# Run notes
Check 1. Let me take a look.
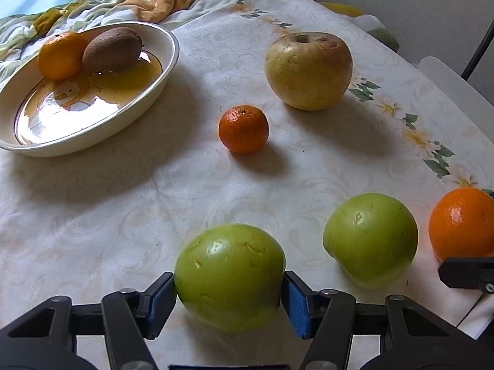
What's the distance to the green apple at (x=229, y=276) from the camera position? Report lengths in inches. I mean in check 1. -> around 5 in
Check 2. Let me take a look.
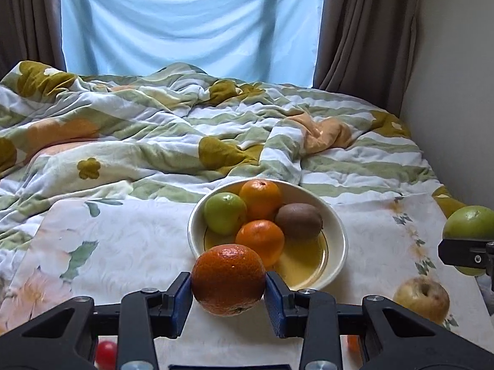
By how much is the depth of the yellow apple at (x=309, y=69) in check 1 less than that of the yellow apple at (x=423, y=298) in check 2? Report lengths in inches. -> 3 in
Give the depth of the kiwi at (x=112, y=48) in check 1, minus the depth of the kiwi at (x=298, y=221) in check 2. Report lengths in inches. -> -5 in
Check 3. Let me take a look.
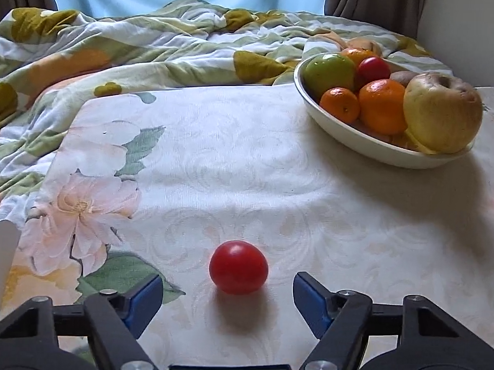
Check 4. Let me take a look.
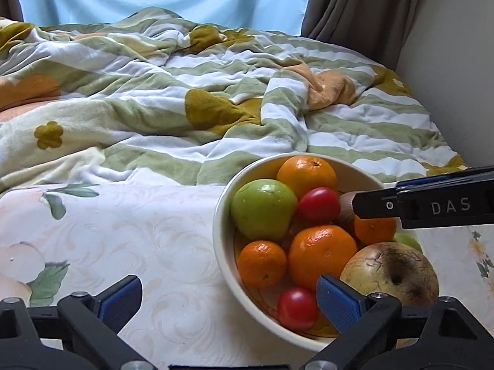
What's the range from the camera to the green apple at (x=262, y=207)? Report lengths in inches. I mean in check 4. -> around 9 in
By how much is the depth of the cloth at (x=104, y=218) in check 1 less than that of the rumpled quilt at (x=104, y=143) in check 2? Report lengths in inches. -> 23 in
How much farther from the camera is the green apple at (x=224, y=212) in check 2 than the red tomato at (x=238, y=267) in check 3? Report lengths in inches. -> 8 in
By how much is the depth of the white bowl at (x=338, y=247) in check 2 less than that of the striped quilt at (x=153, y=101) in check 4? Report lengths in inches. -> 10 in
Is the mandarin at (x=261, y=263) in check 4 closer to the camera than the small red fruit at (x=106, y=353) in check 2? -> yes
